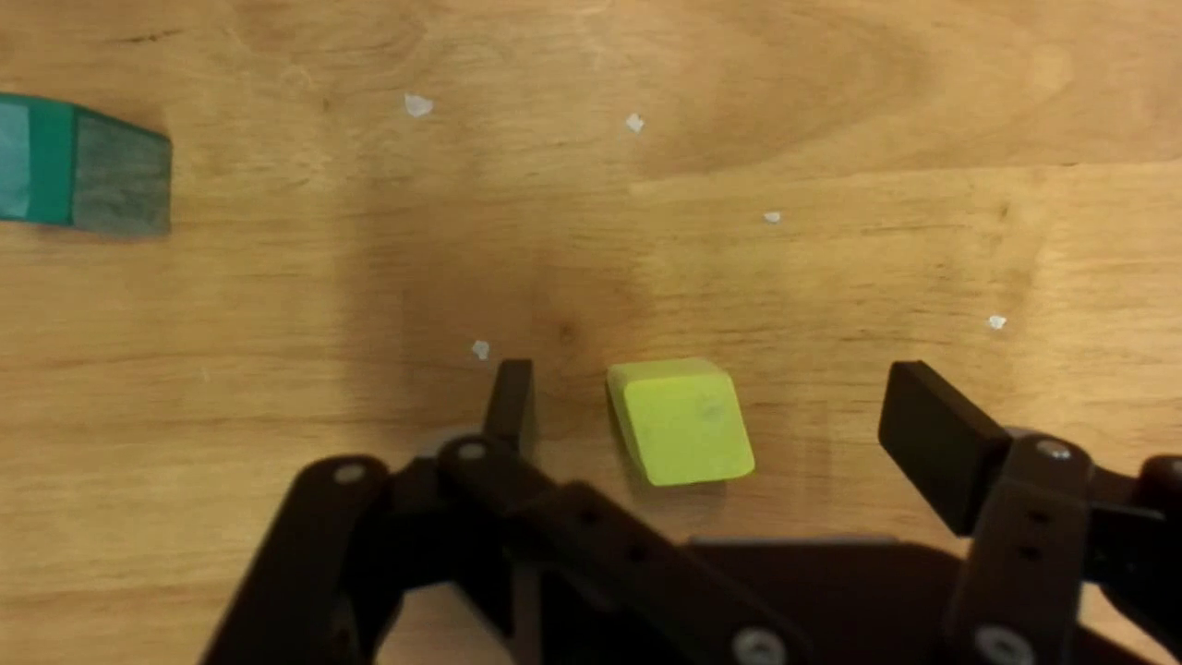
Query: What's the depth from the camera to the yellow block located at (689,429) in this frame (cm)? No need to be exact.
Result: ~20 centimetres.
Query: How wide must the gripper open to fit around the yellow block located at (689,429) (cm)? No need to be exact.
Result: ~4 centimetres.
